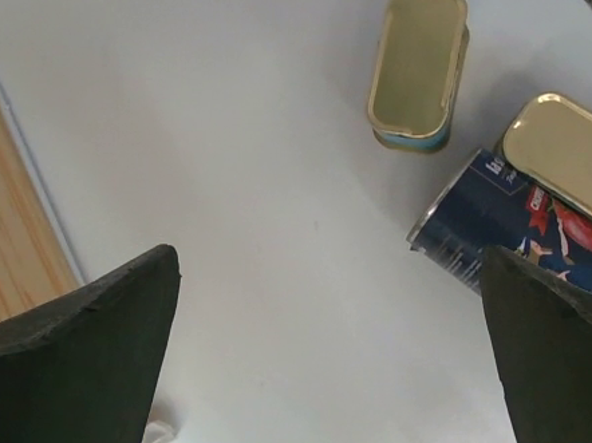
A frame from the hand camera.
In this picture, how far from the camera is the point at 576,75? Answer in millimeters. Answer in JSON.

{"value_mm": 330}

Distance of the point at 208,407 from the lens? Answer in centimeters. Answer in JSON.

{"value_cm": 39.9}

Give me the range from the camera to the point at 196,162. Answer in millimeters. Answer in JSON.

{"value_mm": 408}

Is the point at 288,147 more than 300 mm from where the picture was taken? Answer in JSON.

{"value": true}

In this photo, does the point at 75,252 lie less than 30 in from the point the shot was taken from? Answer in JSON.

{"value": true}

